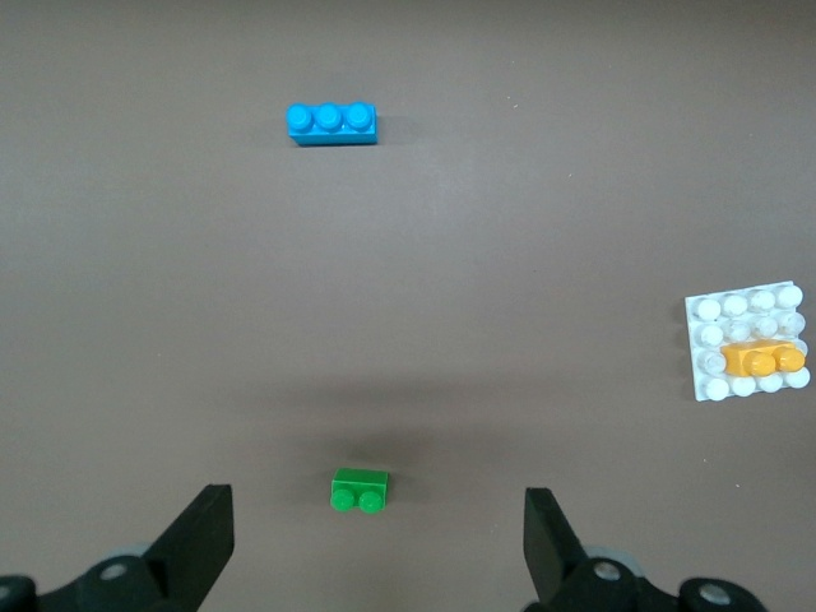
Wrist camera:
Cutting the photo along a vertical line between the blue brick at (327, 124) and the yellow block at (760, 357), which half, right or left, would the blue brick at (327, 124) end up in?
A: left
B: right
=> A
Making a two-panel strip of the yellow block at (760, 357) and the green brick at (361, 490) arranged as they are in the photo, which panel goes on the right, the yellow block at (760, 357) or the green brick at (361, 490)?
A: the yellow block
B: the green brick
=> A
